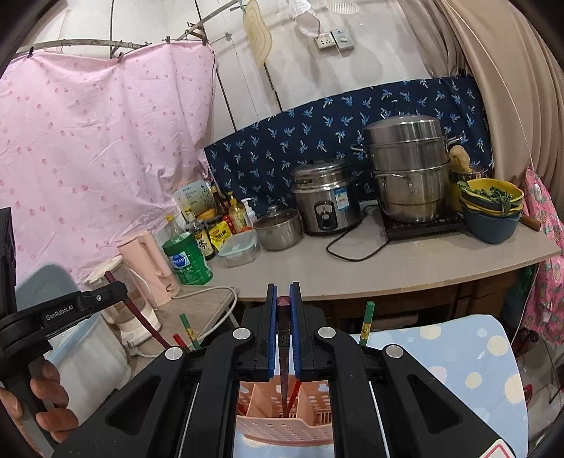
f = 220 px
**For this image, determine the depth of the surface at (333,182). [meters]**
0.731

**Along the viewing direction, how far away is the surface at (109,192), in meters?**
0.594

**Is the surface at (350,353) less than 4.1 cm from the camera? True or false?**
False.

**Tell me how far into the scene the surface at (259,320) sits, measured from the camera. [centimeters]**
8.8

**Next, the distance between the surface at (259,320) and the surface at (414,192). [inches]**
24.1

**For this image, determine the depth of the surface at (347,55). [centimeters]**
78.5

